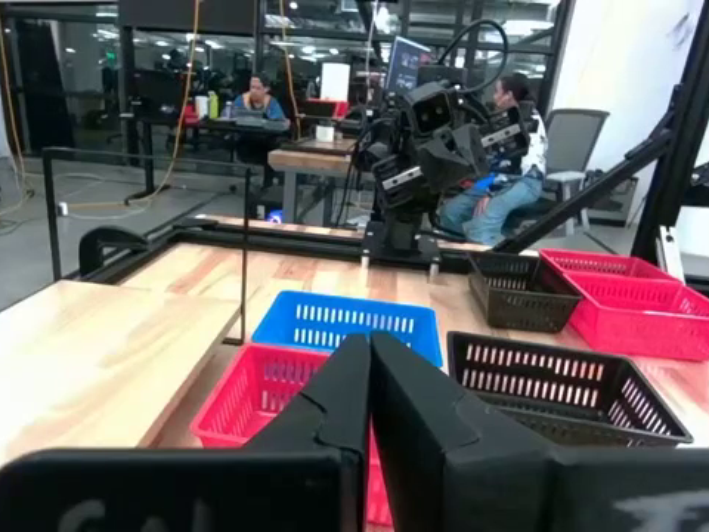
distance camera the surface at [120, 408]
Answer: 30.4 centimeters
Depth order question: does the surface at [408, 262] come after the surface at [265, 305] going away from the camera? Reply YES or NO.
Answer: YES
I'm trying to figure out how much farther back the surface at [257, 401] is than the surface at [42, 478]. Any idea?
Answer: 34.1 centimeters
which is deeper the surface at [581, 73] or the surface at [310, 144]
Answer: The surface at [581, 73]
